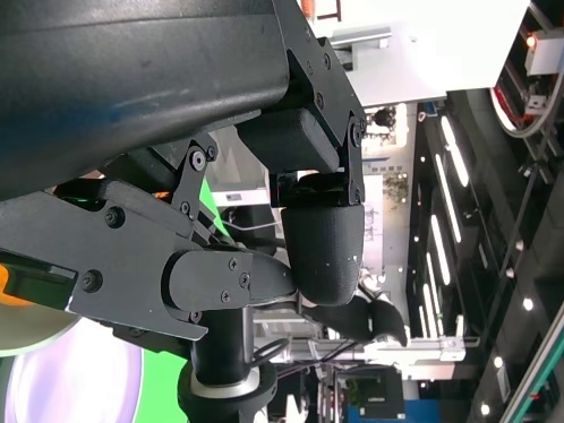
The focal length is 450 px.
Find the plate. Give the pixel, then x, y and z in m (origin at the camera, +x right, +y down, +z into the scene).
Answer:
(77, 400), at (-0.197, 0.183, 0.427)

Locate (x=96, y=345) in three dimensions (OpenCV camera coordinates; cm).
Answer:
(-19.1, 13.9, 46.0)

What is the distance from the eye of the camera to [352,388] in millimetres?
3379

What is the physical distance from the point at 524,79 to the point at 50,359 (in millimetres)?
5586

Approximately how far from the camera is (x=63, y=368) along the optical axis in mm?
411

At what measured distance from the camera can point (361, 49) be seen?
5.146 ft

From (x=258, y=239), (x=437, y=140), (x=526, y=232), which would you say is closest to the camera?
(x=258, y=239)

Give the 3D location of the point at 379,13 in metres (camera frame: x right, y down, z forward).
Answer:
(0.452, -0.917, 2.032)

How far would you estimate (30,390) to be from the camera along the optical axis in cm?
37.0

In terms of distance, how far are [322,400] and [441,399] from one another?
3.352m

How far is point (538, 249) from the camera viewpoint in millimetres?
4758

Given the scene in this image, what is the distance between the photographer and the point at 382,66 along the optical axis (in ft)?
4.883

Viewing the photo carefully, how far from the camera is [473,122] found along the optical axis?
6000mm

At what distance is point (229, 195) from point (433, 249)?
17.843 feet

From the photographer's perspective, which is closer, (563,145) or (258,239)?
(258,239)

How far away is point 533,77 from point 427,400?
432.3 cm

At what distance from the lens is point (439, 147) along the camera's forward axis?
5.983 metres

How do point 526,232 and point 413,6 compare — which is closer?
point 413,6
